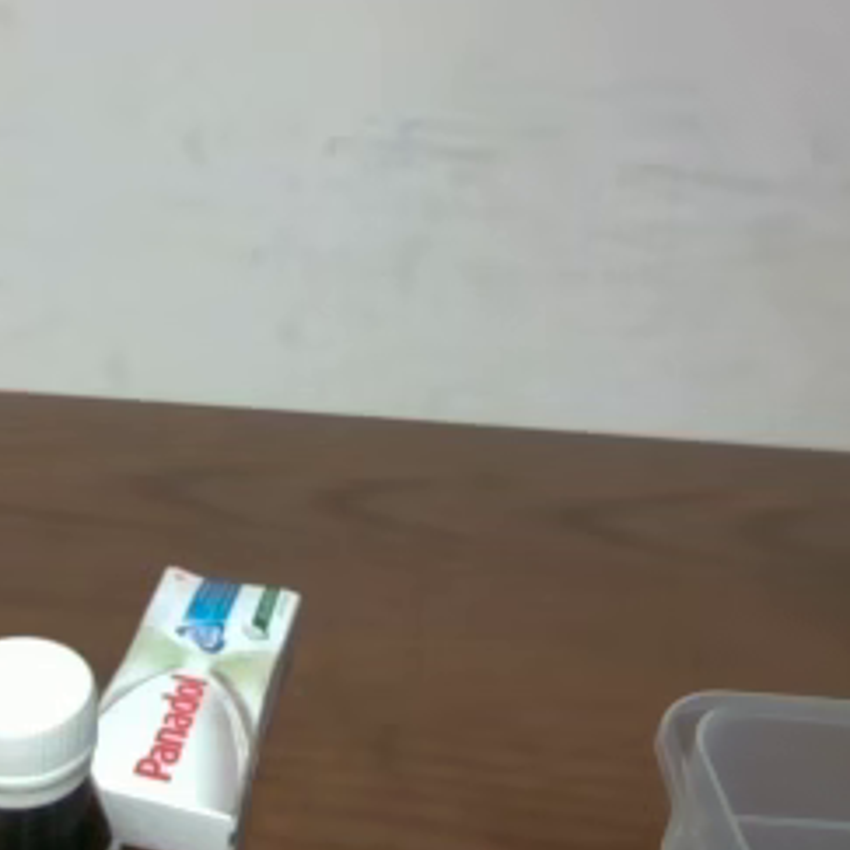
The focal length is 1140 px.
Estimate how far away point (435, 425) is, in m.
0.624
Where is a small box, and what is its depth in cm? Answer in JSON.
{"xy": [187, 711], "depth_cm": 34.6}
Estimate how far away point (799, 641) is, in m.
0.463
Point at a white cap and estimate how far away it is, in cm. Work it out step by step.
Pixel: (15, 687)
Edges: (19, 638), (19, 806)
Span in the image = 806 - 638 = 168 px
Real span: about 3.3 cm
Depth = focal length * real span / span in the image = 1140 * 3.3 / 168 = 22.4 cm
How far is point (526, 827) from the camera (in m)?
0.359
